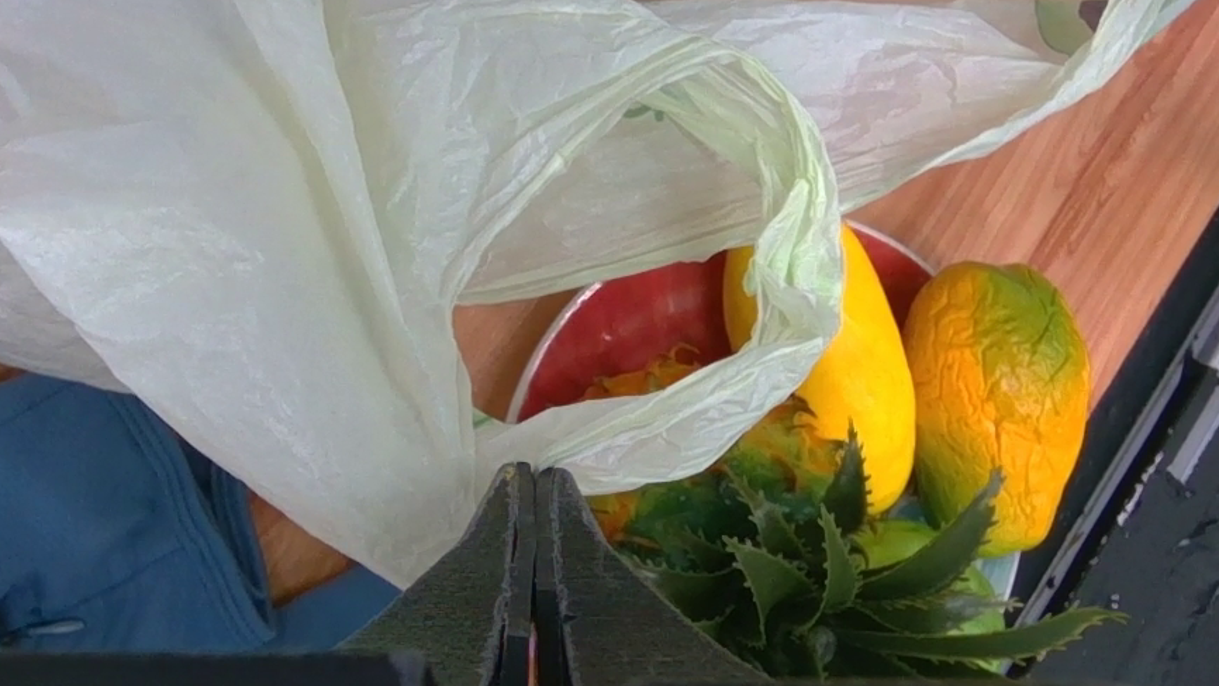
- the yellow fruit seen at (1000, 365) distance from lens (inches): 12.0
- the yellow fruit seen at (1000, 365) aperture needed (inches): 2.2
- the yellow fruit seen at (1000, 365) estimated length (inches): 4.0
